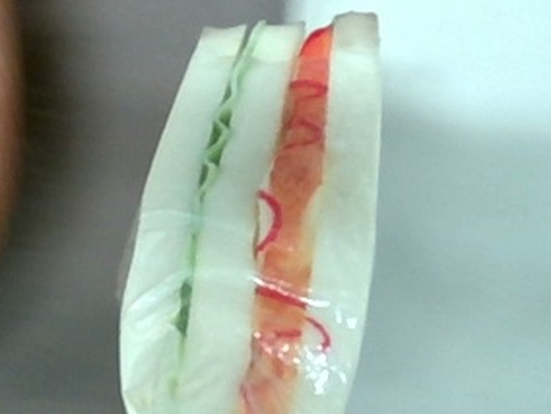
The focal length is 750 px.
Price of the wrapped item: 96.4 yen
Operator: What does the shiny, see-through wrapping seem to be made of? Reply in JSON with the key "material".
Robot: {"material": "plastic"}
Operator: Checking: how far is the sandwich seen at [251, 294] from my camera right now? Round it.
Robot: 0.13m
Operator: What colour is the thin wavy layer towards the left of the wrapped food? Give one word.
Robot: Green
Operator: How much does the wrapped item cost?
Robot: 96.4 yen
Operator: Give the 3D distance separating pixel [64, 269] and the sandwich seen at [251, 294]. Round it.
Robot: 0.20m
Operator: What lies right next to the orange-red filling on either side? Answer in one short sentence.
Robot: There is a pale white layer on each side of it.
